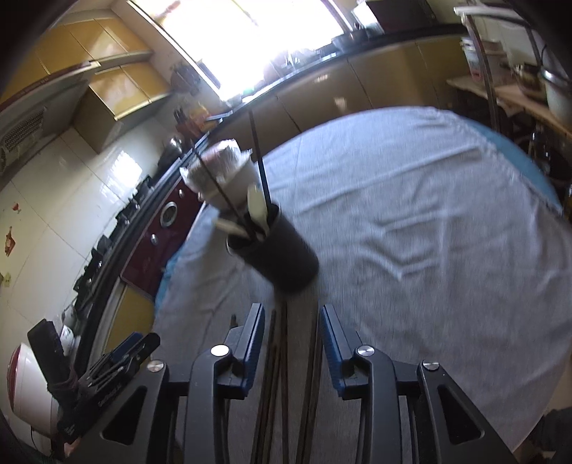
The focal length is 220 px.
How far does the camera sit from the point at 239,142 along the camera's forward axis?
44.51 inches

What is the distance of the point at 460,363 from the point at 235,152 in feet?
1.954

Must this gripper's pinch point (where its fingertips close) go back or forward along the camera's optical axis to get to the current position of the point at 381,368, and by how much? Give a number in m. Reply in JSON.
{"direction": "back", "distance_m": 0.061}

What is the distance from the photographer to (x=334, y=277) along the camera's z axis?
0.275 metres

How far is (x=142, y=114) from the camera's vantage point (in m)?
1.068

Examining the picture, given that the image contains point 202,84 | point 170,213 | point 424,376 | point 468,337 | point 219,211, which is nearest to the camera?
point 424,376

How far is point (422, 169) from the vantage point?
11.39 inches

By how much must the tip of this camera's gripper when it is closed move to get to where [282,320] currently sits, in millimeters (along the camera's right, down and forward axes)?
(-11, 53, 148)

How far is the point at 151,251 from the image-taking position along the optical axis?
0.591 m

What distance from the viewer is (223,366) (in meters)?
0.070

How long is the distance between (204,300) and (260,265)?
8.61 inches

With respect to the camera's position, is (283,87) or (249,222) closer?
(249,222)

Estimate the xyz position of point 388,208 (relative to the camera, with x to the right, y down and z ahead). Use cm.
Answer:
(14.1, -6.2, 28.7)

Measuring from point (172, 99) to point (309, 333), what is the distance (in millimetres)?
1962

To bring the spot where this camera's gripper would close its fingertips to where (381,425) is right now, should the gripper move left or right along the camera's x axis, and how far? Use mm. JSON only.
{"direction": "right", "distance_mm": 25}

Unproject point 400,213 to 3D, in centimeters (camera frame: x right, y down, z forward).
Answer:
(15.0, -5.2, 27.0)

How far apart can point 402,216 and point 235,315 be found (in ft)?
0.942

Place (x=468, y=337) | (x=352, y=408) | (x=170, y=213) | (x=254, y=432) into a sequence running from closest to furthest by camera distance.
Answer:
1. (x=468, y=337)
2. (x=352, y=408)
3. (x=254, y=432)
4. (x=170, y=213)

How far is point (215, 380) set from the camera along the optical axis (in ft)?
0.199

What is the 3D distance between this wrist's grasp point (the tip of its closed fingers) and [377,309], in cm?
13.0

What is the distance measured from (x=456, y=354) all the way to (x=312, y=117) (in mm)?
1193

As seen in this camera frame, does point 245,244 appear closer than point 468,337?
No

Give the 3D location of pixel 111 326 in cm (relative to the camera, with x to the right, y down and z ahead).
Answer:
(-45.9, 19.2, 40.2)

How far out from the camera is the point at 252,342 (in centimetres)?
8.4

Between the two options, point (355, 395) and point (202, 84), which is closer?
point (355, 395)

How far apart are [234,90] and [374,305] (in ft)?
6.050

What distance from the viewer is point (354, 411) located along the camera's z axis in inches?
6.43
